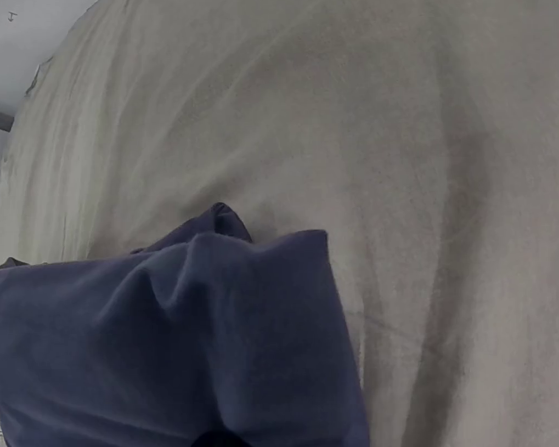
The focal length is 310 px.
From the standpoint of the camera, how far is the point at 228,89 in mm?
151

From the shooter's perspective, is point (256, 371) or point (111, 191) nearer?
point (256, 371)

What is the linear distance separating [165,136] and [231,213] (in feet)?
0.272

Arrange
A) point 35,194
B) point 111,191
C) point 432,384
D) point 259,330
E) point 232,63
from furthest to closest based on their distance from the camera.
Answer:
point 35,194 → point 111,191 → point 232,63 → point 259,330 → point 432,384

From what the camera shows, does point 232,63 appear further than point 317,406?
Yes

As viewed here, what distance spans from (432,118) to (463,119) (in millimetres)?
10

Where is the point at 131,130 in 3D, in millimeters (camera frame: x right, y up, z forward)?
(-99, 70, 199)

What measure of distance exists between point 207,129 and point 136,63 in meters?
0.154

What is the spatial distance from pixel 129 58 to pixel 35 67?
127.3cm

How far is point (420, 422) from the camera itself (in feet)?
0.221

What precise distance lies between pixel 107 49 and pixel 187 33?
19.9 cm

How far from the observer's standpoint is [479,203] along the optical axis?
78mm

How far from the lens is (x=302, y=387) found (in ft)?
0.284

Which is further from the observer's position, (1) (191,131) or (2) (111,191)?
(2) (111,191)

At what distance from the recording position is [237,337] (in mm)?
92

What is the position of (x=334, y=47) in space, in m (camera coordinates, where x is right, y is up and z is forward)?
(0.025, 0.075, 0.121)

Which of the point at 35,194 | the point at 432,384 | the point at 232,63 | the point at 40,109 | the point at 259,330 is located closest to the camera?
the point at 432,384

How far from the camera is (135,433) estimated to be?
0.092m

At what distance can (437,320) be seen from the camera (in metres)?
0.075

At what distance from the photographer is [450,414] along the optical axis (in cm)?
6.4

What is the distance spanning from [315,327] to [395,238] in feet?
0.117

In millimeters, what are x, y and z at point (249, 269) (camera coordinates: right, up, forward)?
(-9, -14, 97)

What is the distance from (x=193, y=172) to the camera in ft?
0.478
